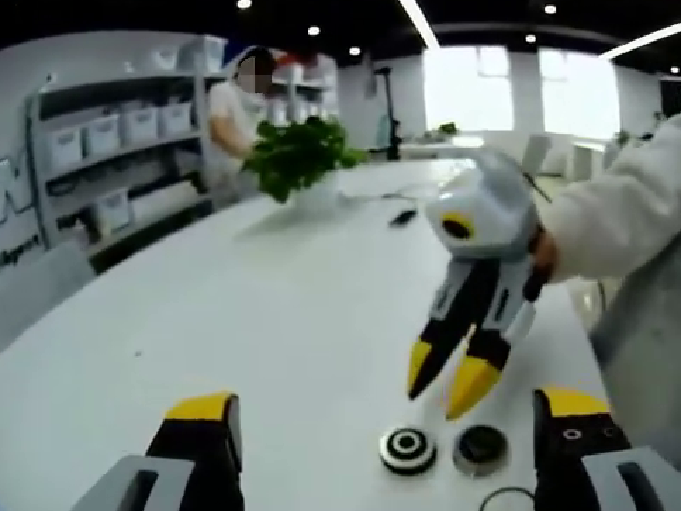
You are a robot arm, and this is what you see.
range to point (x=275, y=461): 20.6cm
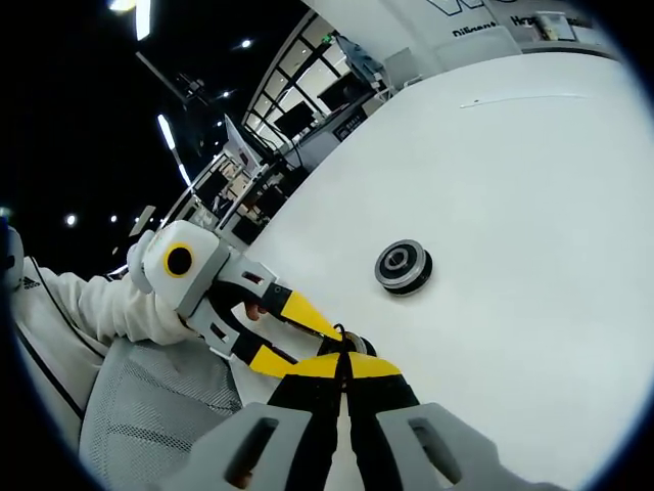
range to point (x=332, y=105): 267.2cm
